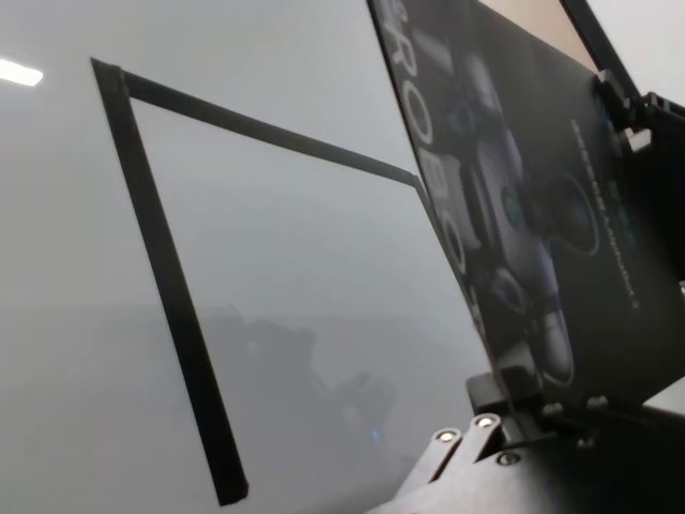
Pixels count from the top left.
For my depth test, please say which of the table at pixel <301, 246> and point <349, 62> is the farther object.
Point <349, 62>.

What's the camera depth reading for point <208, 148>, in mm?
327 millimetres.

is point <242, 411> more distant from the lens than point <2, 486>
Yes.

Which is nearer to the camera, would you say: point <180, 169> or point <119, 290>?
Point <119, 290>.

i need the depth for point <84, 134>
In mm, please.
265 millimetres.

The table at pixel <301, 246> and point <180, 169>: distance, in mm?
84 millimetres.

